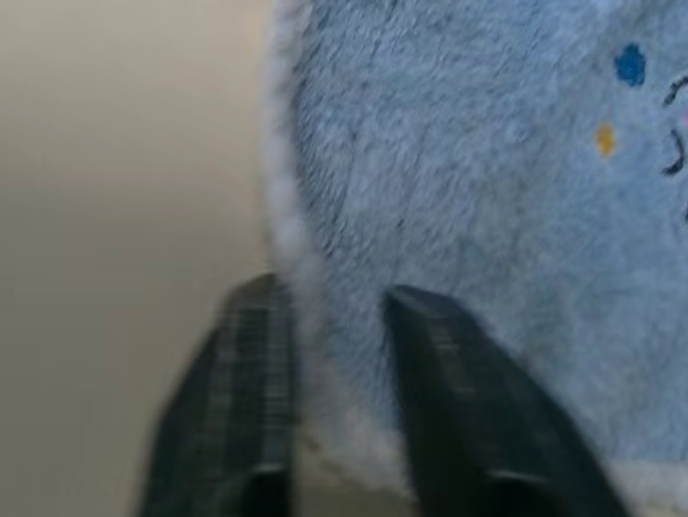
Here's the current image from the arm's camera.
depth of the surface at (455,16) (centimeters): 11.3
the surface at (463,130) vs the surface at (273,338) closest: surface at (273,338)
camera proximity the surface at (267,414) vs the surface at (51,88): surface at (267,414)
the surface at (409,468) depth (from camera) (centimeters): 8.4
